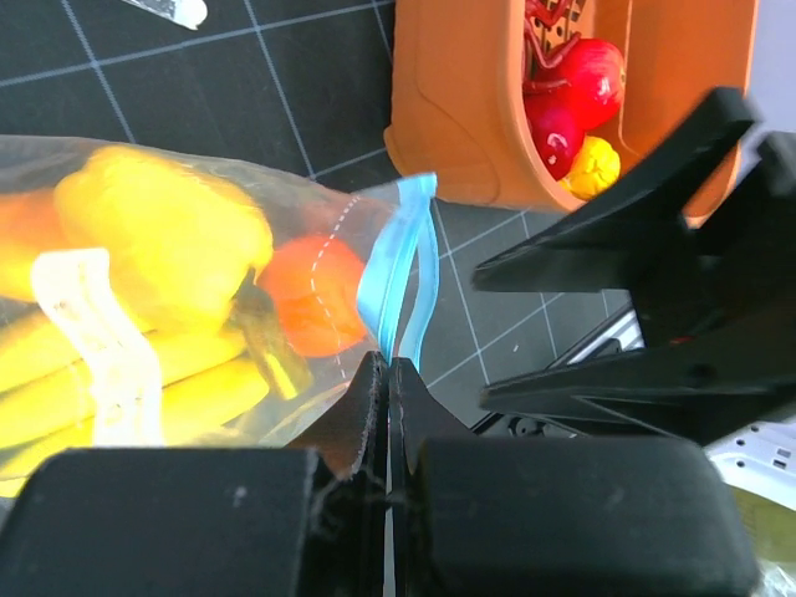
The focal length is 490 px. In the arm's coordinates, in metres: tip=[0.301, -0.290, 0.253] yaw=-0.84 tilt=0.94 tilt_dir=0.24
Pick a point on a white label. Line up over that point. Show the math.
White label: pixel (70, 280)
Going straight down, the gripper lands at: (243, 314)
Offset right in the image ≈ -0.081 m
Offset up in the image ≈ 0.020 m
Image right, in the arm's axes = (cos(yaw), sin(yaw)) = (cos(-0.84), sin(-0.84)) = (0.667, -0.745)
Image up, in the arm's axes = (-sin(yaw), cos(yaw)) = (0.745, 0.667)
Move = offset right · image right + offset up · image up = -0.081 · (0.667, -0.745) + 0.020 · (0.745, 0.667) = (-0.039, 0.074) m
Target = tip + move = (0.301, -0.290) + (-0.039, 0.074) = (0.262, -0.216) m
Length of the move = √((-0.039)² + 0.074²) = 0.084 m
Lined up before the move (within 0.02 m)? 0.084 ≥ 0.02, so no
